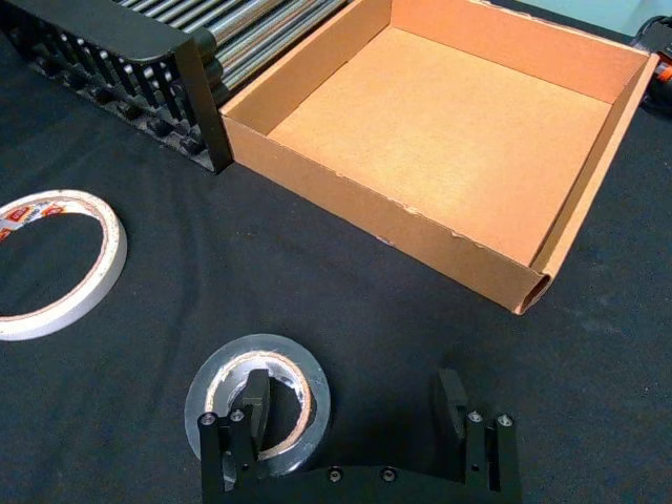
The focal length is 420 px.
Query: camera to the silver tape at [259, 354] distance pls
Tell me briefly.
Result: The distance between the lens and the silver tape at [259, 354] is 19.1 centimetres.
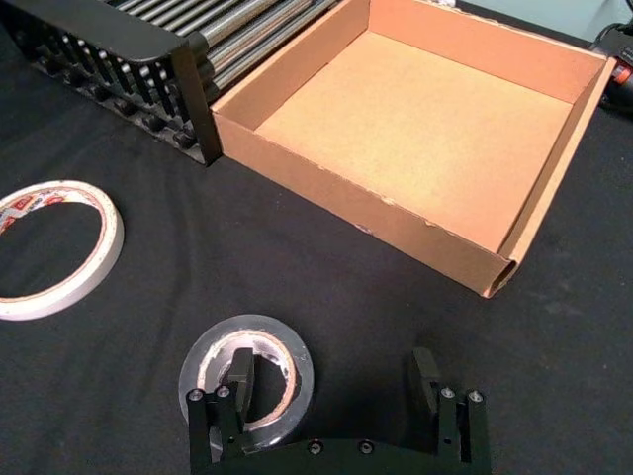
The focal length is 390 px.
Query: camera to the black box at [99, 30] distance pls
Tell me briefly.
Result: The distance between the lens and the black box at [99, 30] is 20.8 centimetres.
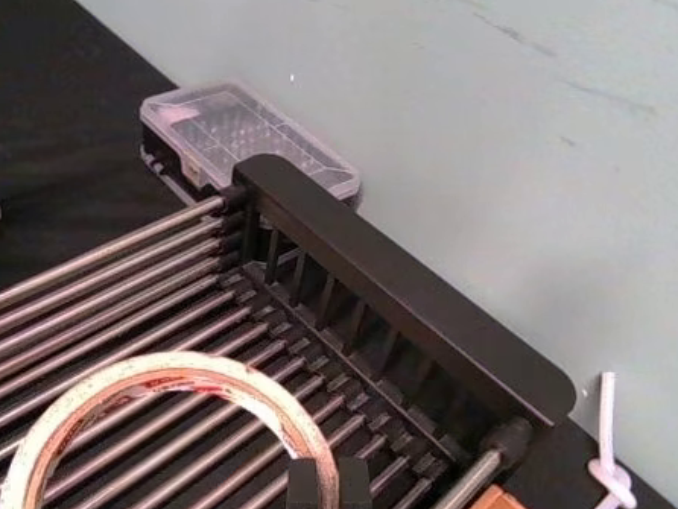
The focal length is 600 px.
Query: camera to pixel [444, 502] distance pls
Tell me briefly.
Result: The distance between the lens and pixel [444, 502] is 22.5 centimetres.
